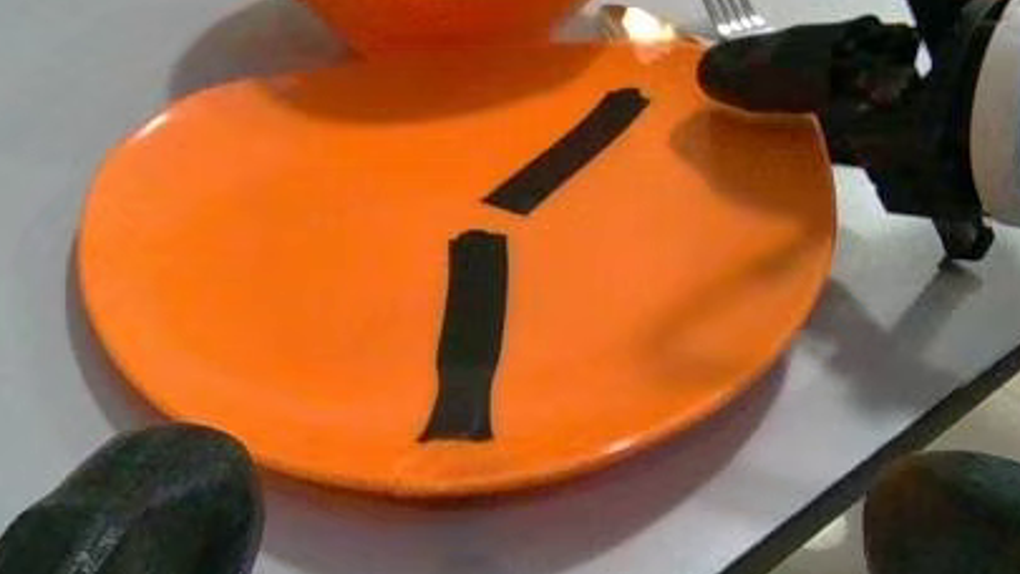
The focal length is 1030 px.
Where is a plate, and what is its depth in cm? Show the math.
Pixel: (442, 265)
Opposite edges: (83, 298), (832, 248)
Apparent span = sqrt((832 - 83)**2 + (298 - 248)**2) = 751 px
True span ~ 21.5 cm
Distance = focal length * true span / apparent span = 1030 * 21.5 / 751 = 29.5 cm
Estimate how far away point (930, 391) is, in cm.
27.1
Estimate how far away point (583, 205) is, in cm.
33.2
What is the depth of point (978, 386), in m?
0.278
